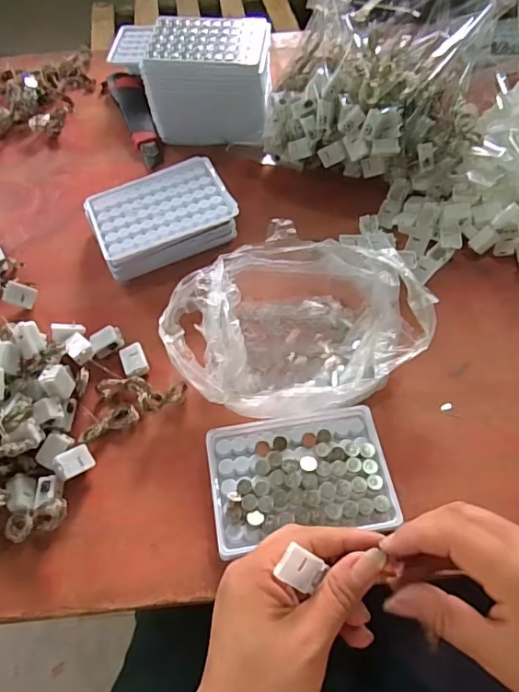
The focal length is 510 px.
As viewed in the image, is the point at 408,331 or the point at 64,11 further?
the point at 64,11

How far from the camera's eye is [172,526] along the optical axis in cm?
38.1

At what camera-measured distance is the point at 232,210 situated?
0.488 m

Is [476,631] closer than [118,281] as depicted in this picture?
Yes

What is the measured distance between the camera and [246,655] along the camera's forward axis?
246 millimetres

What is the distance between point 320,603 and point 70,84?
0.690 metres

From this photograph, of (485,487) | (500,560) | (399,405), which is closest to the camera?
(500,560)

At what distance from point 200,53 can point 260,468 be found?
1.433 ft

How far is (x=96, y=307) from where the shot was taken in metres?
0.482

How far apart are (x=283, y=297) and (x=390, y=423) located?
0.516 feet

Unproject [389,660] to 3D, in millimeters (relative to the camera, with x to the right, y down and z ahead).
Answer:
(107, 257, 420)

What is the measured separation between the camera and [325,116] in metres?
0.507

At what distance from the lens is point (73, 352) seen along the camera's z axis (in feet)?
1.430

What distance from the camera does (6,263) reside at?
51.4 centimetres

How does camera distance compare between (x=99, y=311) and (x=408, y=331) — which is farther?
(x=99, y=311)

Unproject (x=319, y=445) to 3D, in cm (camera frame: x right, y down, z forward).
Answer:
(4.6, 7.6, 38.9)

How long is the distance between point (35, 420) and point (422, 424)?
30.5 cm

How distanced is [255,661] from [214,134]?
530 millimetres

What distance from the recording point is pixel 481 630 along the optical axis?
0.252 metres

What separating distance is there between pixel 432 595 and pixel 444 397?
0.193 m

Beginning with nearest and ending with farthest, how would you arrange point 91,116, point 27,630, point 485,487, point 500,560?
1. point 500,560
2. point 485,487
3. point 91,116
4. point 27,630

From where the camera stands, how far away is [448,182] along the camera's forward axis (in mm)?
540

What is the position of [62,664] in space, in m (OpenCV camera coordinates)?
(-0.299, 0.483, 0.776)
